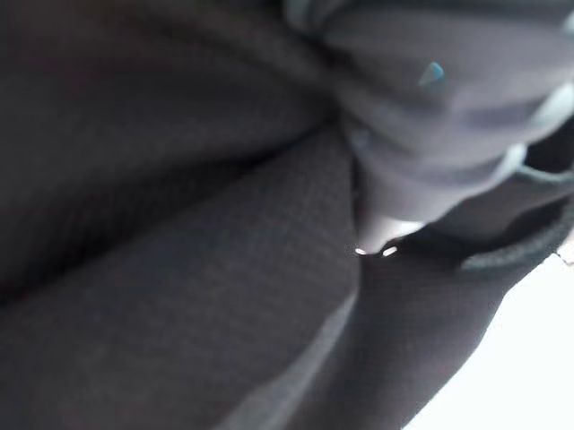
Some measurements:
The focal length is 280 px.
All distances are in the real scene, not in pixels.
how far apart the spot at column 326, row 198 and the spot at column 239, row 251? 3.1 cm.
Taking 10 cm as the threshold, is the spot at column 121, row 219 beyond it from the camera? No.
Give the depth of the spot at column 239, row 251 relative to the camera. 6.4 cm.
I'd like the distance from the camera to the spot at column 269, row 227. 6.8 cm.
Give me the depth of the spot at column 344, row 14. 6.5 cm.
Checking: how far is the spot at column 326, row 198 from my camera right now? 8.0 cm.
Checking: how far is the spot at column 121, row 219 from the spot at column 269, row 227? 3.2 cm.
